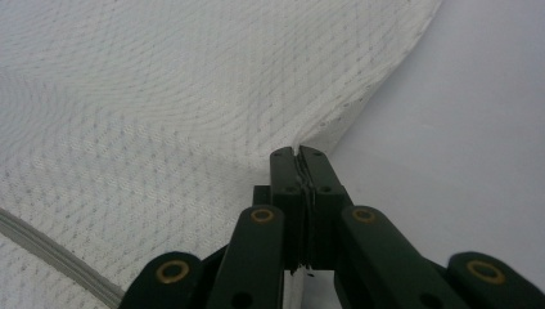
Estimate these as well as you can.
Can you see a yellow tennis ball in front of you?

No, no tennis ball.

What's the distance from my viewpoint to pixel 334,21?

16.0cm

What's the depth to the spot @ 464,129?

13.6cm

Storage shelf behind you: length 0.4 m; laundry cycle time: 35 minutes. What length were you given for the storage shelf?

The storage shelf's length was given as 0.4 m.

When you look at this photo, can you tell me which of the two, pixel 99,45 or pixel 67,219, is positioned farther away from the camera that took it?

pixel 99,45

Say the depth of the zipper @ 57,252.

11.5cm

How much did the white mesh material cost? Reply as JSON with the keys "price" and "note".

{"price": null, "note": "I can't tell the price from a photo."}

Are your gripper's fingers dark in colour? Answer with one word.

Yes

